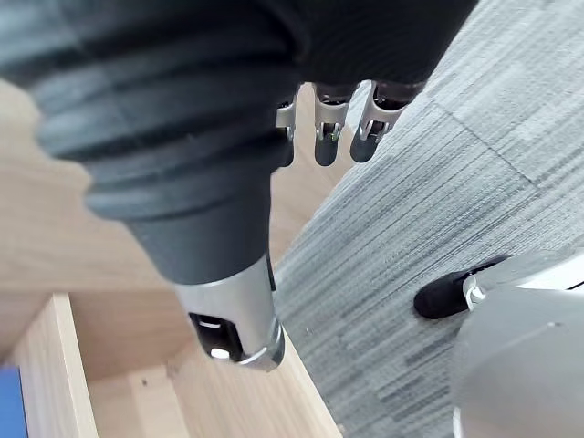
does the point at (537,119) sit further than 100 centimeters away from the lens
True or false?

False

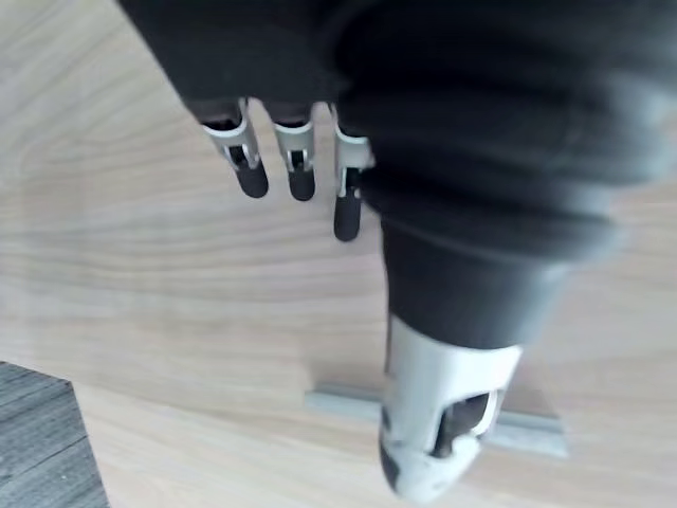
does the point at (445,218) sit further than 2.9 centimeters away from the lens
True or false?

True

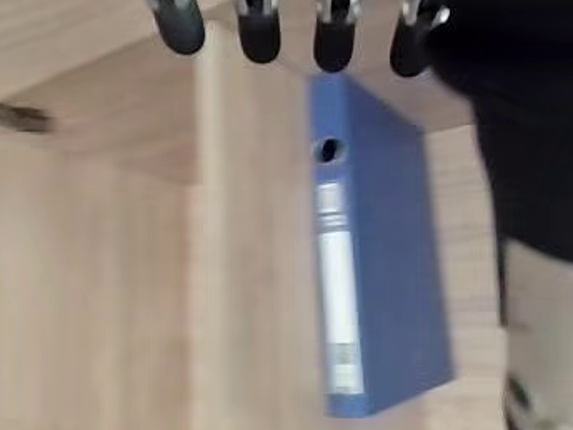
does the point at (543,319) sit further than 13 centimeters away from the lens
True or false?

False

